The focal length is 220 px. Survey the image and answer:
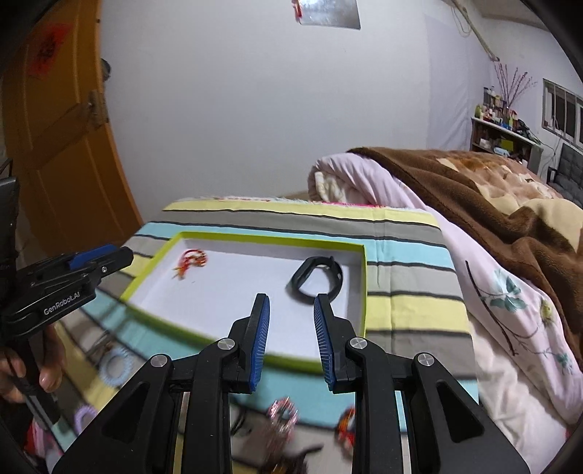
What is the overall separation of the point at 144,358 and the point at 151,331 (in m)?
0.04

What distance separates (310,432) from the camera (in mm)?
133

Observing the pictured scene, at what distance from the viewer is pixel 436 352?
0.541 feet

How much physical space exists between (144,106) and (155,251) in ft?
3.62

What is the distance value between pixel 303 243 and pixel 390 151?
1.670 feet

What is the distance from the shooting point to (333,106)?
1141 millimetres

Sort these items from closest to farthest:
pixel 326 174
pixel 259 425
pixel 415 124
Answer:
pixel 259 425 < pixel 326 174 < pixel 415 124

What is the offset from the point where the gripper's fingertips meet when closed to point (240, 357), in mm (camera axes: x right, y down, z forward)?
(-20, 5, -55)

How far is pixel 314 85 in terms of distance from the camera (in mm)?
1045

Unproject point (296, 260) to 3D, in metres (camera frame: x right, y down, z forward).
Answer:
(0.009, 0.020, 0.295)

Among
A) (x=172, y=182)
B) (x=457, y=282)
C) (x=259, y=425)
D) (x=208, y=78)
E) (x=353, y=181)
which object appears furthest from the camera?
(x=172, y=182)

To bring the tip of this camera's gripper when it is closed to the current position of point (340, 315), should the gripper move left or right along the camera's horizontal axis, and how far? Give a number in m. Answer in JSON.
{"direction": "right", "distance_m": 0.052}

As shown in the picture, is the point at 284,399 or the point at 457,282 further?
the point at 457,282

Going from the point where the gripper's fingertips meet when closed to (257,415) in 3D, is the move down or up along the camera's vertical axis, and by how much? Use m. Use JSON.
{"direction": "down", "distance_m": 0.108}

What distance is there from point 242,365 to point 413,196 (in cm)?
51.1

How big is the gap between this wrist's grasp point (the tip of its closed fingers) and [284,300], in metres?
0.12

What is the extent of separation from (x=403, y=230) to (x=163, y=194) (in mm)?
1353

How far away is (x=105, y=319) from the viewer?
0.746ft

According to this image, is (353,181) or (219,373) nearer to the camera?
(219,373)

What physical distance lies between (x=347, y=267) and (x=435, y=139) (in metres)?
1.82

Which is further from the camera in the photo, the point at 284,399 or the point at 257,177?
the point at 257,177

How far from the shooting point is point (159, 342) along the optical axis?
0.21 metres

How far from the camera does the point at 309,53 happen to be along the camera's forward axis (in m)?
0.91

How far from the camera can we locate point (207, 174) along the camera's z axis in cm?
122.3

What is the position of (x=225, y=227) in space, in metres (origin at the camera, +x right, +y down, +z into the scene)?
(-0.114, -0.030, 0.381)

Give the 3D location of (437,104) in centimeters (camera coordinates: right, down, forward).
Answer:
(116.3, -111.1, 121.9)

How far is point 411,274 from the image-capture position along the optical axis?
0.821ft
